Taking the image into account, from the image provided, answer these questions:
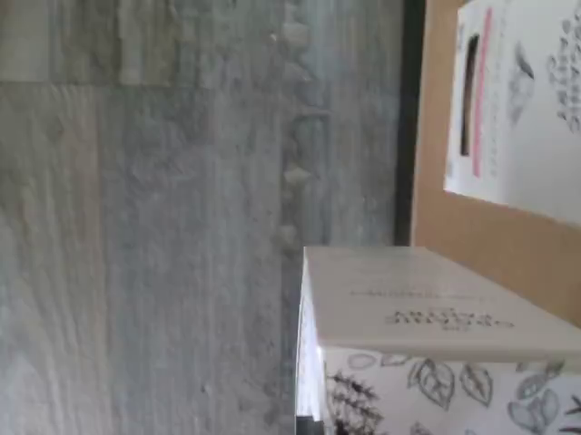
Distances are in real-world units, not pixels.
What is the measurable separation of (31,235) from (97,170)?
7.5 cm

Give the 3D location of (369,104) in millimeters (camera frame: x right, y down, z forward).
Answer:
(57, -99, 442)

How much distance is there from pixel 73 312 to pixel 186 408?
0.411 feet

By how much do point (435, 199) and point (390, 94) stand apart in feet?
0.350

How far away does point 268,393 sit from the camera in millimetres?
475

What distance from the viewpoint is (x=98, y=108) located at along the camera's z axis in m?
0.429

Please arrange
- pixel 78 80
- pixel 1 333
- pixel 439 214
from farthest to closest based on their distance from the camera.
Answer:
pixel 1 333 → pixel 78 80 → pixel 439 214

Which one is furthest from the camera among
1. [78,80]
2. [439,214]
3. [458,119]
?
[78,80]

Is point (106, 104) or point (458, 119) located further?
point (106, 104)

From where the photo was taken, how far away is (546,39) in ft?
0.780

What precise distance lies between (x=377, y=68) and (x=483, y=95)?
0.145 metres

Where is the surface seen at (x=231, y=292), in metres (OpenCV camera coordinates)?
(-0.056, 0.054, 0.459)

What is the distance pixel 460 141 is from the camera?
1.141 ft

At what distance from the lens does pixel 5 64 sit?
0.420 metres

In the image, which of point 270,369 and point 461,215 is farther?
point 270,369

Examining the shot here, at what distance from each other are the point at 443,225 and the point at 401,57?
14.4 cm

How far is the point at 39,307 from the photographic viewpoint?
0.451m

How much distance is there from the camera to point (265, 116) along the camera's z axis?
43.8 cm

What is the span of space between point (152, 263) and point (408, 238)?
21.4 cm

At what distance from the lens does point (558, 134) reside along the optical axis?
22.8 cm

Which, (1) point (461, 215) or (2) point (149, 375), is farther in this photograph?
(2) point (149, 375)

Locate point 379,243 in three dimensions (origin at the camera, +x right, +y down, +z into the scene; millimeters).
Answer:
(68, 13, 461)

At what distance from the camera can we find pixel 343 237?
45.8 centimetres
